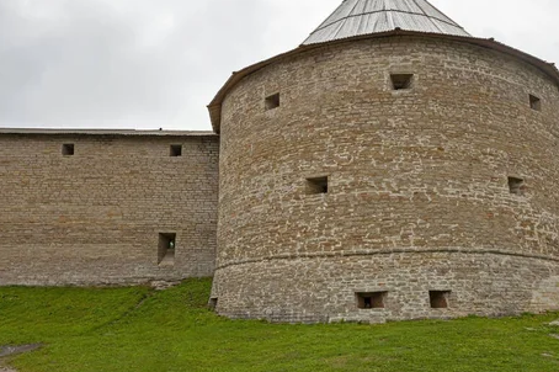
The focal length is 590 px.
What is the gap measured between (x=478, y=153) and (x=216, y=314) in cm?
737

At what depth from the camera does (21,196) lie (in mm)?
19825

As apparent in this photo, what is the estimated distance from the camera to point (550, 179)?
1415cm

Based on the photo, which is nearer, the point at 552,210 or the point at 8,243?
the point at 552,210

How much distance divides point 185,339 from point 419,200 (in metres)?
5.67

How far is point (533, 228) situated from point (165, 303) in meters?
9.86

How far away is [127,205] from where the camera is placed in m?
19.5

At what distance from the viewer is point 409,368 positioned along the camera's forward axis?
7.85 meters

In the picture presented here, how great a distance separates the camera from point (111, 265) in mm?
19032

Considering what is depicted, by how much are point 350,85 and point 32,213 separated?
11807 millimetres

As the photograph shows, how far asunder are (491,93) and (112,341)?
1010cm

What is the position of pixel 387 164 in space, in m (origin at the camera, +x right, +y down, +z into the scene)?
(2.39, -0.48, 13.01)

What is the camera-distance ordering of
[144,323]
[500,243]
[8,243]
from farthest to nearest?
1. [8,243]
2. [144,323]
3. [500,243]

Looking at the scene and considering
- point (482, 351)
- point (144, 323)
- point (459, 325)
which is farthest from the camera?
point (144, 323)

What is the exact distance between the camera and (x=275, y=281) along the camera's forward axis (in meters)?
13.4

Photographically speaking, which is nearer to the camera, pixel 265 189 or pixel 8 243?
pixel 265 189

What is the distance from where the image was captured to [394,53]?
13.8 meters

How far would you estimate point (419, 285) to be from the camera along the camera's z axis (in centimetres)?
1206

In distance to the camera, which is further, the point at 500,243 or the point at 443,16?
the point at 443,16

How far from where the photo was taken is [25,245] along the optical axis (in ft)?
63.8

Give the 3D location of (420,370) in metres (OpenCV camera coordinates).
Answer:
(1.85, 2.41, 7.76)

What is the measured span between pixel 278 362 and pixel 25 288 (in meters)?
12.7

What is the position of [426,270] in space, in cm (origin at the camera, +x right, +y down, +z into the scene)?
(305, 175, 1219)
